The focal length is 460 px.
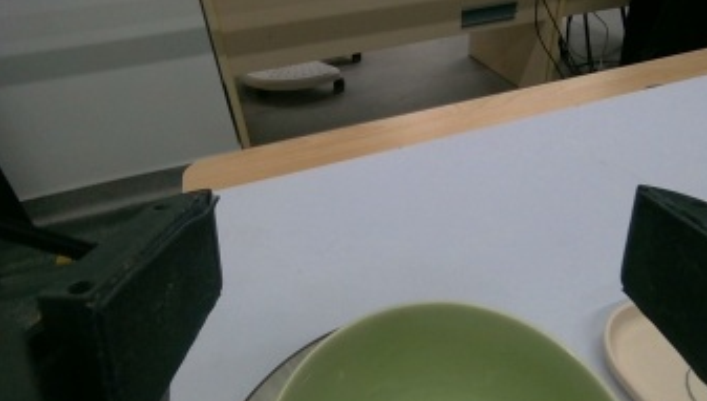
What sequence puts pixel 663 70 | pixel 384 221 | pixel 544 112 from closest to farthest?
1. pixel 384 221
2. pixel 544 112
3. pixel 663 70

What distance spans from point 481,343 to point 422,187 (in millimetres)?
196

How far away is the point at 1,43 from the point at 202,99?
487 mm

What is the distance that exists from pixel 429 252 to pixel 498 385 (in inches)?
5.09

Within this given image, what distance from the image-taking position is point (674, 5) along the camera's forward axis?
4.037 ft

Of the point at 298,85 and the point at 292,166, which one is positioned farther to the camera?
the point at 298,85

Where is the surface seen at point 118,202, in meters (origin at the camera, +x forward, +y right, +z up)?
(1.434, -0.723, -0.005)

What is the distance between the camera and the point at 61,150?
4.390ft

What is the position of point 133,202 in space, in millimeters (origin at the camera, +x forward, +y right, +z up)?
(1427, -675, -5)

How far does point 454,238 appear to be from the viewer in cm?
32.3

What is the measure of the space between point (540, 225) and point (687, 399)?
0.450 feet

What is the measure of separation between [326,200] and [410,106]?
145.6cm

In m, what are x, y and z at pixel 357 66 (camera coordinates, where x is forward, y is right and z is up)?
(2.119, 0.021, 0.632)

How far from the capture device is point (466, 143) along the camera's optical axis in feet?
1.377

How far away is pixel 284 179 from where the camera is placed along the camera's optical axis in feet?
1.308

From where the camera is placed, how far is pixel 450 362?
7.75 inches

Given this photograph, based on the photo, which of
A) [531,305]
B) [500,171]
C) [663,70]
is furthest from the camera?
[663,70]

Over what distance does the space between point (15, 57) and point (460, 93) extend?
1.444m

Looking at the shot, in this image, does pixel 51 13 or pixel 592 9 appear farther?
pixel 592 9

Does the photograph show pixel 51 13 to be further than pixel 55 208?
No

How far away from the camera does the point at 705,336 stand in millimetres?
73

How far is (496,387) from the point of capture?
0.635 ft

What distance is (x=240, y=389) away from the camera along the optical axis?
24.7cm
